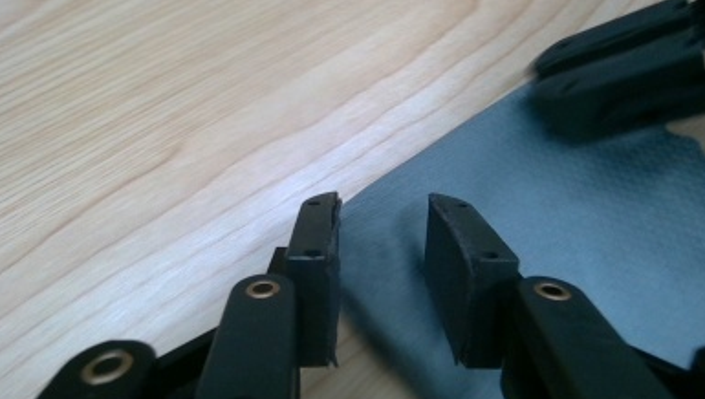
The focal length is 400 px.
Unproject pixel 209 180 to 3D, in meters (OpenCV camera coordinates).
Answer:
(-0.044, -0.006, 0.122)

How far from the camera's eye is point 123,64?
0.139m

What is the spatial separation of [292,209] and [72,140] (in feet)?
0.247

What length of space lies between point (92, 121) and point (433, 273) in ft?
0.388

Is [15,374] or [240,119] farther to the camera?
[240,119]

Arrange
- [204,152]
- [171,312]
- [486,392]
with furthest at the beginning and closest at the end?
[204,152]
[171,312]
[486,392]

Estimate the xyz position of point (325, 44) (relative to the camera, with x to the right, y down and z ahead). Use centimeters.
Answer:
(-1.0, -5.7, 14.7)

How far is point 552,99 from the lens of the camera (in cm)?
11.6

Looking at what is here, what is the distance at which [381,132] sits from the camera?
0.133 meters

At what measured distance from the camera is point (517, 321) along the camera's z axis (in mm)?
66

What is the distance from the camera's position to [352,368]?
102mm

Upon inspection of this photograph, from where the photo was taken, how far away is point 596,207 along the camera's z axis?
0.110 m

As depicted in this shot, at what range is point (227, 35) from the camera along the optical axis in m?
0.147

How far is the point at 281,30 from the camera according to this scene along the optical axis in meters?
0.149

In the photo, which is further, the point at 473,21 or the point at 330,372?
the point at 473,21

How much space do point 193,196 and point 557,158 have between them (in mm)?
112

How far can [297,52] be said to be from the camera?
14.5 cm

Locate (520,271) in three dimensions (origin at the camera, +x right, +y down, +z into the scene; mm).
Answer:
(42, 18, 99)

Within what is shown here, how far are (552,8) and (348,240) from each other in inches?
5.34

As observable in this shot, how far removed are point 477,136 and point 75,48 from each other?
143 mm

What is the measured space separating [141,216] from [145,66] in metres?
0.058

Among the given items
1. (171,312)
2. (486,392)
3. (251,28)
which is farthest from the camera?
(251,28)

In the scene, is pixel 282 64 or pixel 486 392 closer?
pixel 486 392
